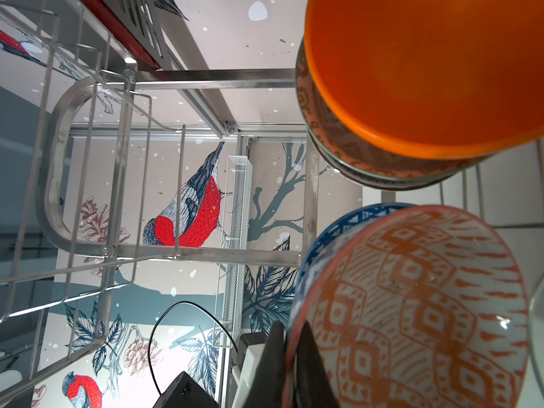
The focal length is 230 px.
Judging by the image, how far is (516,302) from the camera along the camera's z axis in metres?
0.10

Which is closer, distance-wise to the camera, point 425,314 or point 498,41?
point 498,41

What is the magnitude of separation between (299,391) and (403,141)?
81mm

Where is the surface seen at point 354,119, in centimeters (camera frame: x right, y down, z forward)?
(3.1, -3.0, 8.3)

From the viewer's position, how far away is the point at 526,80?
7.0cm

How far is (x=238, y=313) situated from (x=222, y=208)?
0.29 meters

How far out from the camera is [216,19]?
380 mm

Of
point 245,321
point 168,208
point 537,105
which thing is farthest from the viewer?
point 168,208

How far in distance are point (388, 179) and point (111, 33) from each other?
0.25 metres

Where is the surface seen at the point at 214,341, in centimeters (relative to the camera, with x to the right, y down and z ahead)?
(-16.0, 36.5, 66.9)

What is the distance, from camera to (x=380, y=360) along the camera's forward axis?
4.98 inches

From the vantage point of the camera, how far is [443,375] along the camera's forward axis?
0.378 feet

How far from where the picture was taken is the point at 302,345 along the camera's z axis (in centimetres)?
7.7

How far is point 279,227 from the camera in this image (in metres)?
0.69

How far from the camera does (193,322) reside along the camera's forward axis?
2.280 ft

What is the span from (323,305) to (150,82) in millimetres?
245

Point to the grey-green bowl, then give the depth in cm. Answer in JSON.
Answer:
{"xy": [336, 141], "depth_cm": 11.6}
